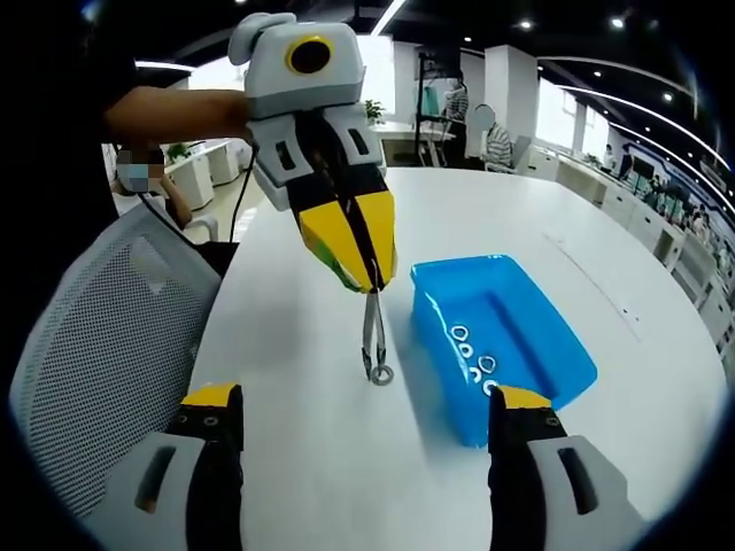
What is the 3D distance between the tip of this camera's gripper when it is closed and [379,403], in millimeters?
61

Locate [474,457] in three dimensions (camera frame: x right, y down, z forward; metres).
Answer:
(0.079, 0.132, 0.132)

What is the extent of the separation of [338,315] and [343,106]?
194mm

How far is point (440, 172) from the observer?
0.684 m

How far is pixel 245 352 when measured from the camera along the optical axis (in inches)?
8.17

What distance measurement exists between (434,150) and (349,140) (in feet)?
7.545

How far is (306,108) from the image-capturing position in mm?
126

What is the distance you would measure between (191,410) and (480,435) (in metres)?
0.159

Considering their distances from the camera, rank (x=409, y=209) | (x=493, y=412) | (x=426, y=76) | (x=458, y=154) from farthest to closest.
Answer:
1. (x=458, y=154)
2. (x=426, y=76)
3. (x=409, y=209)
4. (x=493, y=412)

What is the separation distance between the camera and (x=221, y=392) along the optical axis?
0.295ft

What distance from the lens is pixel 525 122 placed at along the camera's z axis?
9.618 feet

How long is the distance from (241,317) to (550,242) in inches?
20.65

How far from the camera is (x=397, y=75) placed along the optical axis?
2.936m

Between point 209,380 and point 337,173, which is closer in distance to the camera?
point 337,173

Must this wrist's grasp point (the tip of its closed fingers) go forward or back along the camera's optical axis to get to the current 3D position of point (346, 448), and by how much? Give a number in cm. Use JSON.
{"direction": "forward", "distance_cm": 2.0}

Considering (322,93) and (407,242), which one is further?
(407,242)

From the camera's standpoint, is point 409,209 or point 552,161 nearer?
point 409,209

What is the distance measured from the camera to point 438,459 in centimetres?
13.5

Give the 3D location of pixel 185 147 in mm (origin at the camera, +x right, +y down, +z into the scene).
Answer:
(-2650, -1920, 2345)

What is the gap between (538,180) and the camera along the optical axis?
770 mm

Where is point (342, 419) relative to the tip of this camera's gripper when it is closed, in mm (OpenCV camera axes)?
(-24, 45, 38)

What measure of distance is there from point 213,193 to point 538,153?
452.4 cm

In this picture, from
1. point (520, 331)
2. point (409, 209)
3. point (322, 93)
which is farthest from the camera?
point (409, 209)

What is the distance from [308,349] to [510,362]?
0.192 metres

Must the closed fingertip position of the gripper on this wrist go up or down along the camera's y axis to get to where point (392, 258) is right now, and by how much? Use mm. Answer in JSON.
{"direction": "up", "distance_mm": 72}

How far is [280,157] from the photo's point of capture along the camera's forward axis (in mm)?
118

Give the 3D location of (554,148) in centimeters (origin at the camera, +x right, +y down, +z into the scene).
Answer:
(378.4, -270.0, 332.2)
